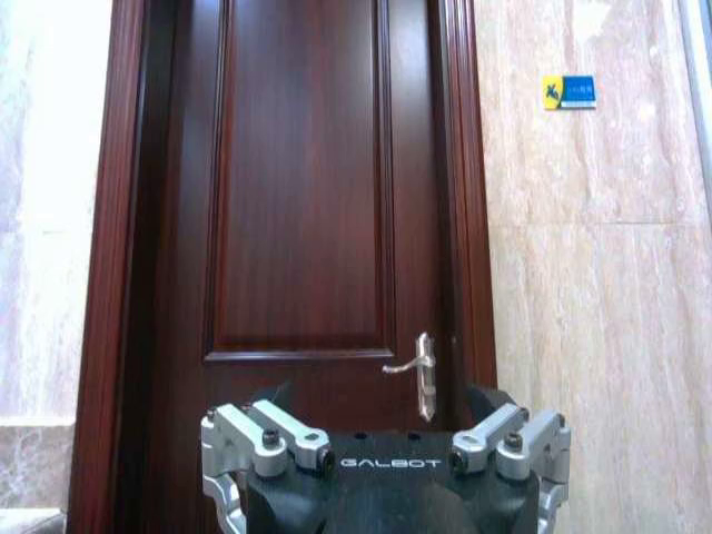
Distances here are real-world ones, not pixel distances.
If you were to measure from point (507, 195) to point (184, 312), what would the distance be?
723 mm

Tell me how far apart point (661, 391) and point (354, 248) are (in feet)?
2.142

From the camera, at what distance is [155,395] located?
2.500 ft

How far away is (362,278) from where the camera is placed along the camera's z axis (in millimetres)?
827

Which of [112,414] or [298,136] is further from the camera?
[298,136]

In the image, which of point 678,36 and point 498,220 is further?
point 678,36

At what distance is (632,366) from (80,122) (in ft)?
3.952

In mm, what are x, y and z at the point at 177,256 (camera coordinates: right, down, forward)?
(-408, -24, 815)

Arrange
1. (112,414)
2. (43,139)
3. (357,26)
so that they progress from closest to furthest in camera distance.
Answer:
(112,414)
(43,139)
(357,26)

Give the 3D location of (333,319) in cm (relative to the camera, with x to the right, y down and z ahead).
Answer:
(-5.7, 8.2, 80.9)

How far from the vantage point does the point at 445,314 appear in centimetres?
79.2

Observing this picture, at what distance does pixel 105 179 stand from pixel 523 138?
2.884ft

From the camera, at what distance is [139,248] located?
2.451 ft

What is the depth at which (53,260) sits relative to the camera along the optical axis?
28.54 inches

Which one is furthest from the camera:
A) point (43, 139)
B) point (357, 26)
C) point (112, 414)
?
point (357, 26)

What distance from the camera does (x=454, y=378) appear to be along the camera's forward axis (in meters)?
0.745

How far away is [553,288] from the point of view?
0.733 meters

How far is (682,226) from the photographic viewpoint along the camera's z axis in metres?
0.752

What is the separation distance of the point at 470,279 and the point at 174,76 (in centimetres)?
79.0

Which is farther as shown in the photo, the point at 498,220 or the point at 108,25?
the point at 108,25

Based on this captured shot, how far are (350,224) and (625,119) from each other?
2.076 ft

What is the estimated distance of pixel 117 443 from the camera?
66.5cm

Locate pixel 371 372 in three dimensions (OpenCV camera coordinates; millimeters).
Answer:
(26, 165, 788)
